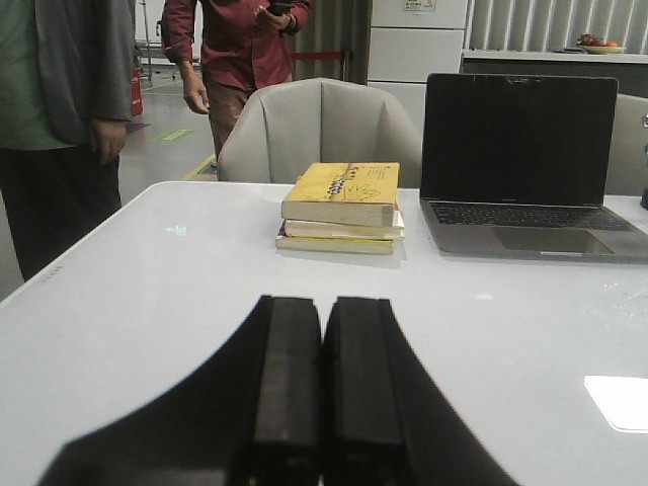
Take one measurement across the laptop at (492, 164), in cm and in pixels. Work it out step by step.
Real size ≈ 29.6 cm
Edge pixels: (422, 162), (606, 169)
Apparent size = √((606 - 422)² + (169 - 162)²) = 184 px
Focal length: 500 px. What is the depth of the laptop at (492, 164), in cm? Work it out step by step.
Depth = focal length · real size / apparent size = 500 · 29.6 / 184 = 80.4 cm
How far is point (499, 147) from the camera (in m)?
0.810
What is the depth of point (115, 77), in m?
1.228
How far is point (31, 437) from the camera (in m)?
0.346
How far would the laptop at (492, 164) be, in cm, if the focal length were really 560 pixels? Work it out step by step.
Depth = focal length · real size / apparent size = 560 · 29.6 / 184 = 90.1 cm
